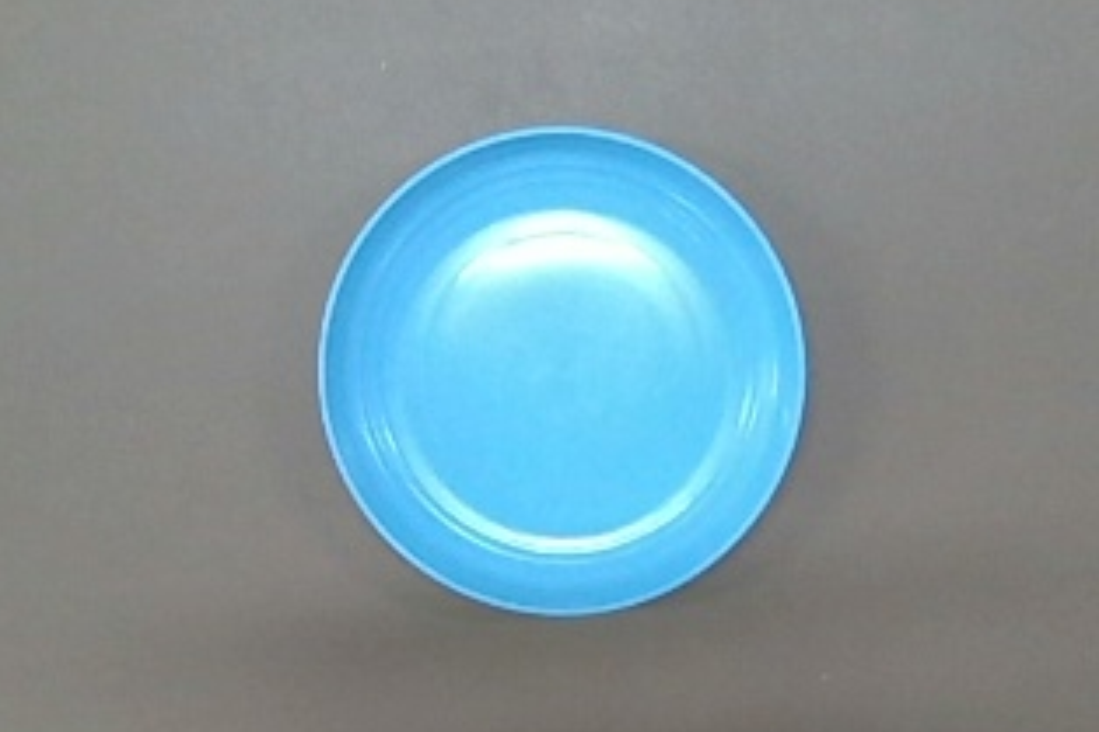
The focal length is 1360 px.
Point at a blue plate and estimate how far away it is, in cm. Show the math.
Location: (561, 369)
Endpoints: (453, 590), (670, 154)
Size in the image = √((670 − 453)² + (590 − 154)²) = 487 px
True size ≈ 19.8 cm
Distance from the camera = focal length × true size / size in the image = 1360 × 19.8 / 487 = 55.3 cm
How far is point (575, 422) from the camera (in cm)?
57.3
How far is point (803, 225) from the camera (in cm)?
56.0
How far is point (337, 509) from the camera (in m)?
0.588
